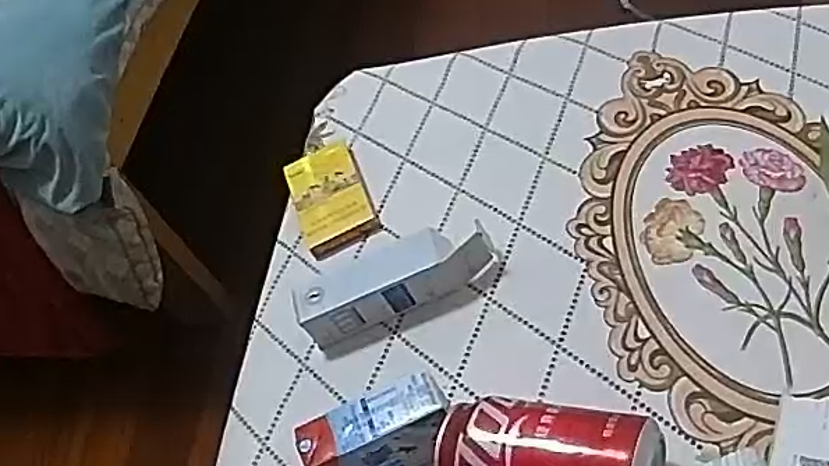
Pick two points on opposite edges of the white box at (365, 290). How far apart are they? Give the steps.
True size ≈ 13.3 cm
Opposite edges: (300, 321), (485, 234)
Size in the image = √((485 - 300)² + (321 - 234)²) = 204 px
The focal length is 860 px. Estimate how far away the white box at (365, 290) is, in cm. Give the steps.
Depth = focal length · true size / size in the image = 860 · 13.3 / 204 = 56.1 cm
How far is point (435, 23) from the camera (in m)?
1.464
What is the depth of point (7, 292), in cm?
113.2
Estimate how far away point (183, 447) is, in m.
1.173
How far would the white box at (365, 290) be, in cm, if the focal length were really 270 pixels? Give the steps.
Depth = focal length · true size / size in the image = 270 · 13.3 / 204 = 17.6 cm
